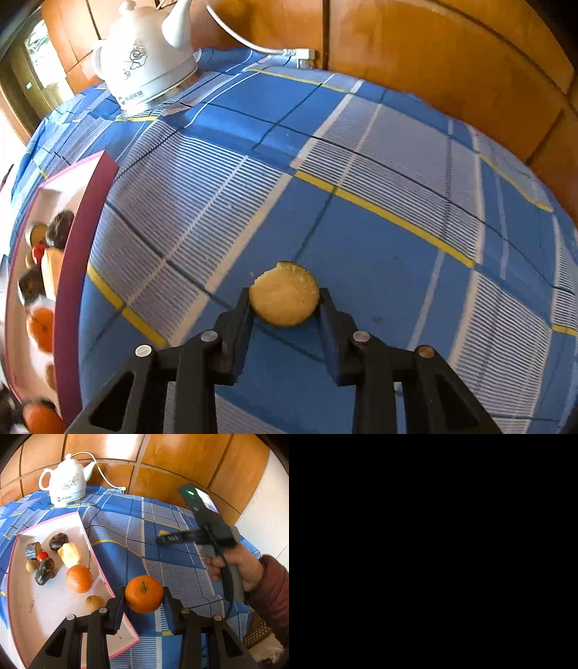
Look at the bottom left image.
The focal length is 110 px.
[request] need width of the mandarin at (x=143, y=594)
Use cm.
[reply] 3.7 cm
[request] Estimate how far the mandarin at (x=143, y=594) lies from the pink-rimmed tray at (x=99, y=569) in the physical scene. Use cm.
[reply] 8.8 cm
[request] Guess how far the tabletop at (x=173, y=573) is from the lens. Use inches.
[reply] 9.0 in
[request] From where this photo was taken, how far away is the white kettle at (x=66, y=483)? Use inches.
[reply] 8.8 in
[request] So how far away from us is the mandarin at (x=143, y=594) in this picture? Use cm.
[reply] 9.6 cm
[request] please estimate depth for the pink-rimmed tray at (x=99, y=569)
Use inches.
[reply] 6.0 in
